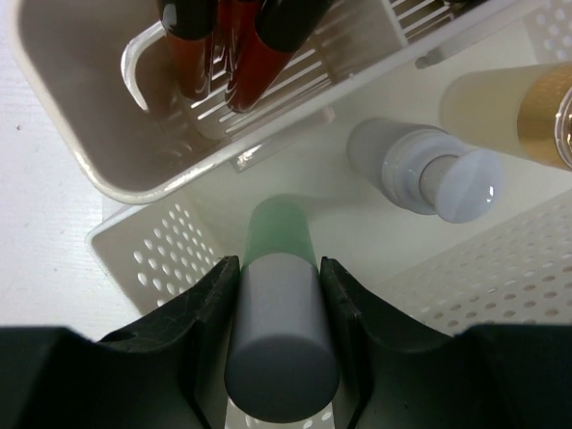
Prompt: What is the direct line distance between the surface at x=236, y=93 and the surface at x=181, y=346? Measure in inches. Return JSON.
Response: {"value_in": 3.7}

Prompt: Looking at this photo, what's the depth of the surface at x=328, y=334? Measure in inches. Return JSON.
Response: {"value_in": 3.9}

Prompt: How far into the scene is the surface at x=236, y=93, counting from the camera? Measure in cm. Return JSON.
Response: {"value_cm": 13.3}

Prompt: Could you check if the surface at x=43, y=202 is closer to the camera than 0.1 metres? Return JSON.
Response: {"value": false}

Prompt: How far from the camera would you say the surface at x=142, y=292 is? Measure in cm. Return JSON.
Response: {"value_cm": 12.4}

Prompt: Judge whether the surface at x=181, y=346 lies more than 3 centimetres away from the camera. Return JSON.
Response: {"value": true}

